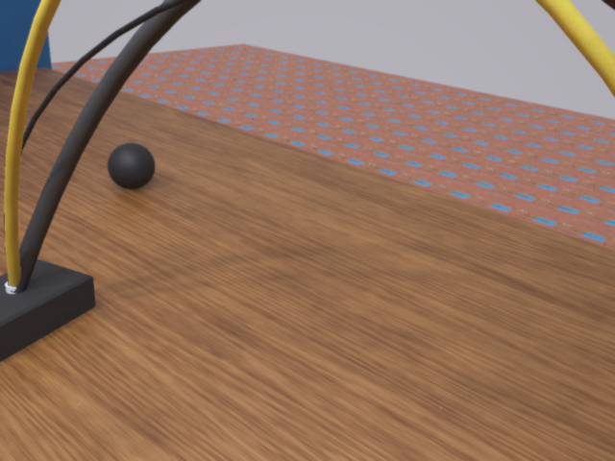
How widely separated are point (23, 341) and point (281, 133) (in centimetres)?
344.7

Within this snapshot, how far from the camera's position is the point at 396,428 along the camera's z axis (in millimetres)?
430

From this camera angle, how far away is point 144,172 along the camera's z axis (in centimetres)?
77.1

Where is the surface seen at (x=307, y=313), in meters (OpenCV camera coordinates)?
(0.000, 0.063, 0.554)

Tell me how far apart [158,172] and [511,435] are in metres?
0.550

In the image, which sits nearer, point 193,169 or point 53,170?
point 53,170

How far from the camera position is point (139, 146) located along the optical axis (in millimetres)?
777

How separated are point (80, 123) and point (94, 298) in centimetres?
14.3

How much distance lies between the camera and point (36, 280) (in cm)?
52.5

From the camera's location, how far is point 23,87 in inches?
15.76

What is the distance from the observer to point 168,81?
505.5 centimetres

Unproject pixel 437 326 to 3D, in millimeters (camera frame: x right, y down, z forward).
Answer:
(98, 72, 544)

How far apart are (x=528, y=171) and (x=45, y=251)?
3094mm

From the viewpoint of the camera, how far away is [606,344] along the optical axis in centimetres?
52.9

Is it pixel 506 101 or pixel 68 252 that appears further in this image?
pixel 506 101

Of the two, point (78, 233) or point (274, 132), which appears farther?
point (274, 132)

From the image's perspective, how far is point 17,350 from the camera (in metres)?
0.487
